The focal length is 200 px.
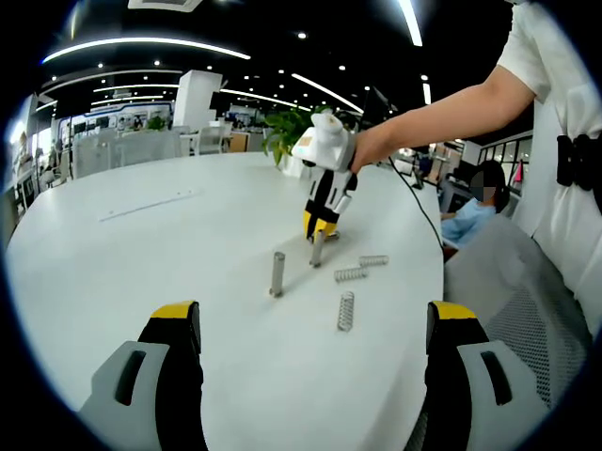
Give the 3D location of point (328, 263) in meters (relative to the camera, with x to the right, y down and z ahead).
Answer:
(0.030, 0.067, 0.301)

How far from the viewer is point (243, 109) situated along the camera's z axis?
18.176ft

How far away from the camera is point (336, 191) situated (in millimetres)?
300

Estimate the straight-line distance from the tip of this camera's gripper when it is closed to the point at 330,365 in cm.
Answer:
8.6

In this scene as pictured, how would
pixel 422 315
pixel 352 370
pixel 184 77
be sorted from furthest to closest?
1. pixel 184 77
2. pixel 422 315
3. pixel 352 370

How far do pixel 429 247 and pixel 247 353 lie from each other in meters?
0.43

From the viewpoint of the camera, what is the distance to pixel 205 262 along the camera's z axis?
247 millimetres

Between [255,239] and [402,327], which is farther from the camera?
[255,239]

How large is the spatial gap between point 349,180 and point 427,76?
4.63m

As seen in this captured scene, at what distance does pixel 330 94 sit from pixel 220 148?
4.34 meters

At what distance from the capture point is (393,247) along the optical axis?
380mm

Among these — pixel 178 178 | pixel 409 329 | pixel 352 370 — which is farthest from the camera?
pixel 178 178

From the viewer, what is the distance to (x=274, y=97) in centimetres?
557.8

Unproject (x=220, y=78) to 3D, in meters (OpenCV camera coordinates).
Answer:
(-2.589, -4.148, 4.317)

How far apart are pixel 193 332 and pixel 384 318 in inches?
8.39

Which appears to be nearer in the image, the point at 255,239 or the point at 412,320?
the point at 412,320

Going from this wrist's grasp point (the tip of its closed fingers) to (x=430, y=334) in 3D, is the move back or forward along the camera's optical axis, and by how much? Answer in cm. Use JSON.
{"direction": "back", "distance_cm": 4.1}

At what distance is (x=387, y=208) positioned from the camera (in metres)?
0.62

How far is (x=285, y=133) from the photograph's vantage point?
0.69 meters

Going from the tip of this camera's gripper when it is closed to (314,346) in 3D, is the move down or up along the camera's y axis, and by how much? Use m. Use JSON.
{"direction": "down", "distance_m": 0.066}

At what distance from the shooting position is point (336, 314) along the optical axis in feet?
0.69

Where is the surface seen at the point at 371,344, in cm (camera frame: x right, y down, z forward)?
(6.6, 13.3, 17.5)

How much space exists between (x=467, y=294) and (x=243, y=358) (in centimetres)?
32.5

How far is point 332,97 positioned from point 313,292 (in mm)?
6687

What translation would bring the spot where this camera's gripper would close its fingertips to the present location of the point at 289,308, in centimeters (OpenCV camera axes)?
(-2.6, 4.2, 9.3)

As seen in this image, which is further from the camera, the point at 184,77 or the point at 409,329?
the point at 184,77

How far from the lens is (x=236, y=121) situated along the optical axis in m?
5.39
